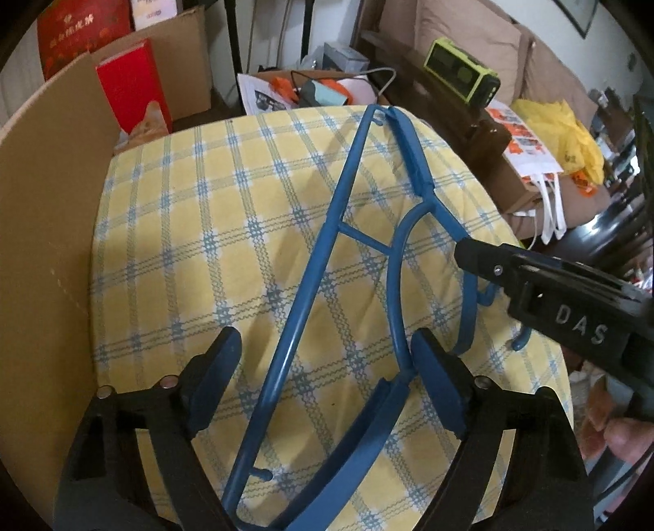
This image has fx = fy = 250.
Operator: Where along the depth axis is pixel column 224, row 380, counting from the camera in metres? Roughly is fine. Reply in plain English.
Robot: That's 0.09 meters.
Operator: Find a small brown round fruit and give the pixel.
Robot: I don't see any small brown round fruit in this image.
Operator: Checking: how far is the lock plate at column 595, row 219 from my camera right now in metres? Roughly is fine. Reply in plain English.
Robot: No lock plate in view, so I can't say.
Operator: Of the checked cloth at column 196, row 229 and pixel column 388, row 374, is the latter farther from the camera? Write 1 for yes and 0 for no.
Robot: 0
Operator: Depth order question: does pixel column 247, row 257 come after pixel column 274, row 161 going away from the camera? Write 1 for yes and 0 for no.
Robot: 0
